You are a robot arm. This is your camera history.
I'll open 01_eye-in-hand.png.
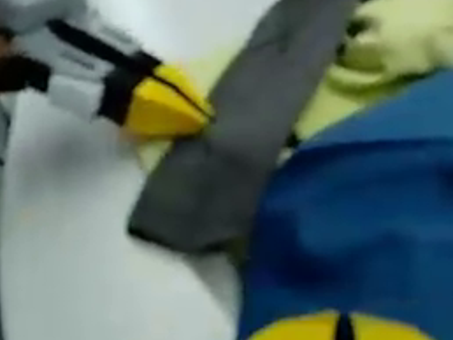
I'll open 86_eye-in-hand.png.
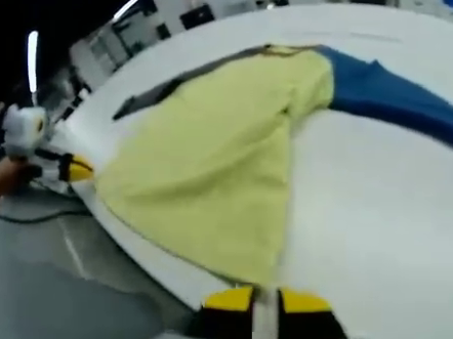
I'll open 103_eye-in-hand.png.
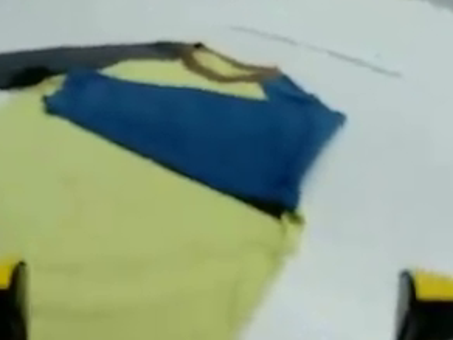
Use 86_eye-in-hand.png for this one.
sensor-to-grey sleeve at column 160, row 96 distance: 17.5 inches
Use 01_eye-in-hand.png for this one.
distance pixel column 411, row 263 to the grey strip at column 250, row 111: 4.6 inches
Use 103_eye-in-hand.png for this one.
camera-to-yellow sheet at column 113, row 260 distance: 8.4 inches
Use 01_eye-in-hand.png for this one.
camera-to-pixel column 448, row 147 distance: 5.1 inches
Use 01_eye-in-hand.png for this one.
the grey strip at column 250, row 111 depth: 7.7 inches
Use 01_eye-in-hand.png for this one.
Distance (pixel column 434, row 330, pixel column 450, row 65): 5.8 inches
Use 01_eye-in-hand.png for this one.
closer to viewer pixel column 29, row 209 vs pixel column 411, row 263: pixel column 411, row 263
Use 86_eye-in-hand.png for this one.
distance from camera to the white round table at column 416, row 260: 3.7 inches
